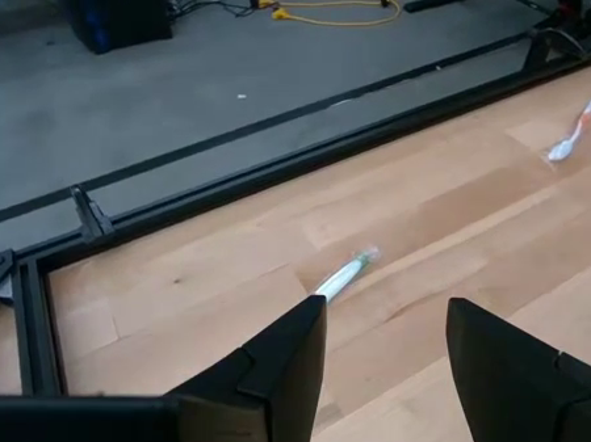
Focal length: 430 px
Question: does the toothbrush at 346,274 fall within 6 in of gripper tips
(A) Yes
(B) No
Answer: B

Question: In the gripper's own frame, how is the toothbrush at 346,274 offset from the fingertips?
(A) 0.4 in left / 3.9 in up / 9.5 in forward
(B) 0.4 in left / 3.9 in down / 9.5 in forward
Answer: B

